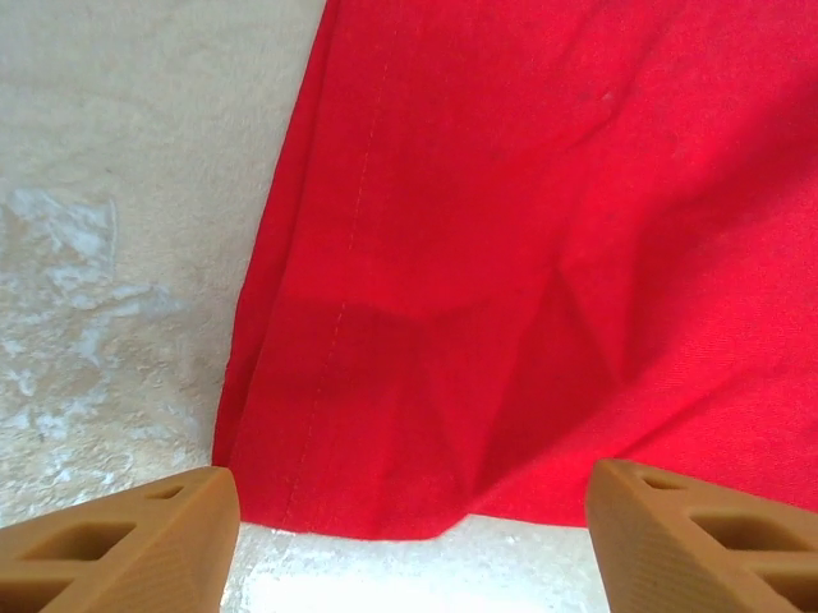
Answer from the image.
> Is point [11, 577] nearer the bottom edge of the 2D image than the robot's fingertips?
Yes.
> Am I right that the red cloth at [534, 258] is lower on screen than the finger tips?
No.
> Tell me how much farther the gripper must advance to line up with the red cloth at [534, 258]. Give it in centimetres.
5.2 cm along the approach axis.
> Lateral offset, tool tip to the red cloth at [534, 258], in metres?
Looks like 0.033 m to the right.
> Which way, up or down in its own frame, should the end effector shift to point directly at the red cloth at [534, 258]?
You'd move up.
